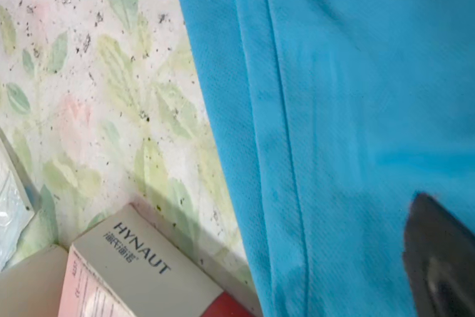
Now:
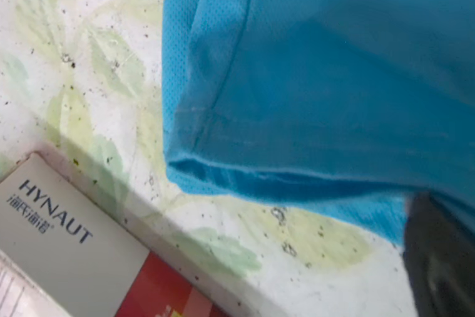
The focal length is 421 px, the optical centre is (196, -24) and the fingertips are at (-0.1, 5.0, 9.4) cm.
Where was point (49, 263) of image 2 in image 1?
[132, 286]
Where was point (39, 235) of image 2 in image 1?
[126, 264]
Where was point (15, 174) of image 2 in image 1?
[111, 218]
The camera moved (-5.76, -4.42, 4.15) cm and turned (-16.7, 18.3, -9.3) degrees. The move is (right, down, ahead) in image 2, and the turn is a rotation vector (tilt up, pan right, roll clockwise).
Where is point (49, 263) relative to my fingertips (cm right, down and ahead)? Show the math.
Same point in image 1: (132, 286)
Lens distortion: small
Corrected for the turn = (132, 286) rotated by (16.7, -18.3, 9.3) degrees = (-36, 126)
Disparity in y = 126 - 263 = -137 px
Pixels from centre = 126 - (-24) = 150 px
Depth = (focal length × move down - pixels from centre × move ahead) / disparity = (421 × (-4.42) - 150 × 4.15) / (-137) = (-1860.82 - 622.5) / (-137) = -2483.32 / (-137) = 18.1 cm
Right of the camera ≈ -6.3 cm
Down from the camera ≈ 11.5 cm
From the fingertips = (right, down, depth) - fingertips = (-6.3, 11.5, 18.1) - (-0.1, 5.0, 9.4) = (-6.2, 6.5, 8.7) cm
Would closing now pinch that exact spot? no
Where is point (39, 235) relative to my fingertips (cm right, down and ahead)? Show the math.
Same point in image 1: (126, 264)
Lens distortion: small
Corrected for the turn = (126, 264) rotated by (16.7, -18.3, 9.3) degrees = (-41, 108)
Disparity in y = 108 - 235 = -127 px
Pixels from centre = 108 - (-24) = 132 px
Depth = (focal length × move down - pixels from centre × move ahead) / disparity = (421 × (-4.42) - 132 × 4.15) / (-127) = (-1860.82 - 547.8) / (-127) = -2408.62 / (-127) = 19.0 cm
Right of the camera ≈ -7.1 cm
Down from the camera ≈ 10.9 cm
From the fingertips = (right, down, depth) - fingertips = (-7.1, 10.9, 19.0) - (-0.1, 5.0, 9.4) = (-7.0, 5.9, 9.6) cm
Would closing now pinch that exact spot? no
